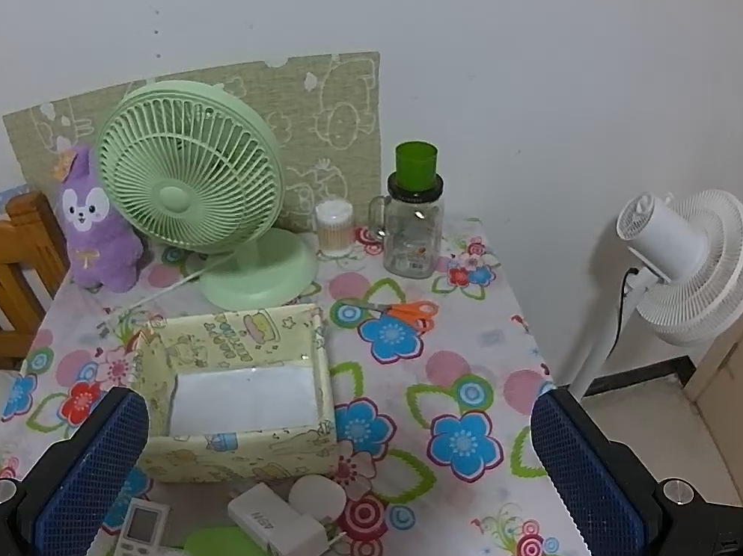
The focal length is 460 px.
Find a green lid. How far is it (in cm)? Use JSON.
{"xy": [415, 155], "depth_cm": 54.8}
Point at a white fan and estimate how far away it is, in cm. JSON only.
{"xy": [698, 246], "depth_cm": 59.7}
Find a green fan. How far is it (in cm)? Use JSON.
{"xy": [186, 158], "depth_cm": 42.0}
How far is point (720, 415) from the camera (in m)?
1.009
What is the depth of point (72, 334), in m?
0.596
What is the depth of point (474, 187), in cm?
73.6
